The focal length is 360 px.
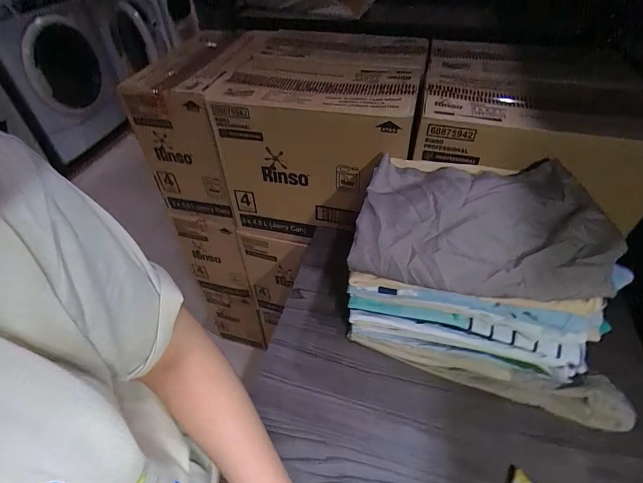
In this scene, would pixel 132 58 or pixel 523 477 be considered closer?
pixel 523 477

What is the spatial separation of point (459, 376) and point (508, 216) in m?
0.25

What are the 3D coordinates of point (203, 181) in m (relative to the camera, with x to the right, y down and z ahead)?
(-0.284, -0.143, 0.848)

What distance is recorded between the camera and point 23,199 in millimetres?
176

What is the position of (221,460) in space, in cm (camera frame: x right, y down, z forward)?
(-9.6, 21.0, 33.9)

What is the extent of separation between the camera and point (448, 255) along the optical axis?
1.551 ft

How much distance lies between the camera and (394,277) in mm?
486

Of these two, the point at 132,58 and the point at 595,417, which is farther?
the point at 132,58

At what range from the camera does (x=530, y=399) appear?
0.52m

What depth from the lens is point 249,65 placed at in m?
0.83

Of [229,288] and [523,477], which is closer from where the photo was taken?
[523,477]

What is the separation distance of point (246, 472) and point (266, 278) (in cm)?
69.9

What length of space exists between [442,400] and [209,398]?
366 mm

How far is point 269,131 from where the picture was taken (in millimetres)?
684

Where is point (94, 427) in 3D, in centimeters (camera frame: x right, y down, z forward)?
(-12.6, 10.3, 19.4)

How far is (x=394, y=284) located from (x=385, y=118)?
0.29 m

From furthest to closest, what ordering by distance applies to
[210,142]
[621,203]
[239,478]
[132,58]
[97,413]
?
[132,58], [210,142], [621,203], [239,478], [97,413]

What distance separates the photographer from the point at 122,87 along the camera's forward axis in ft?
2.36

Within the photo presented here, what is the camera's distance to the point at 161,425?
325mm

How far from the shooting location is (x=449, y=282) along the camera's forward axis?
461mm

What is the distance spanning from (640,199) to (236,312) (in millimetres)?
1116

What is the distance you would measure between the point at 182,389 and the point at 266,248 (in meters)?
0.60

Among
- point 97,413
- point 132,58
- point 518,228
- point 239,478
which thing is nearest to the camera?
point 97,413
